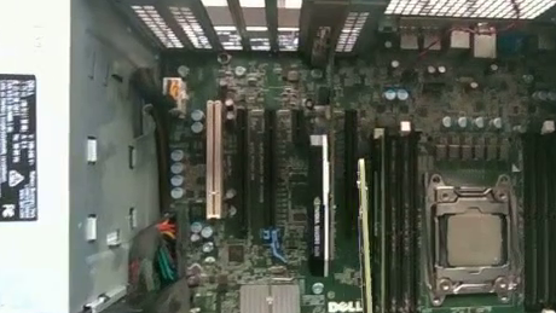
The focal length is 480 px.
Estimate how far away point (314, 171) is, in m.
0.30
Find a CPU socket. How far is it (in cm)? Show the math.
Position in the image: (473, 238)
Endpoints: (472, 186), (474, 293)
Span in the image = √((474 − 472)² + (293 − 186)²) = 107 px
Real span ≈ 8.3 cm
Depth = focal length × real span ÷ span in the image = 480 × 8.3 ÷ 107 = 37.2 cm
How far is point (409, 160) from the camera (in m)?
0.37
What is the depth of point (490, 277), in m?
0.37
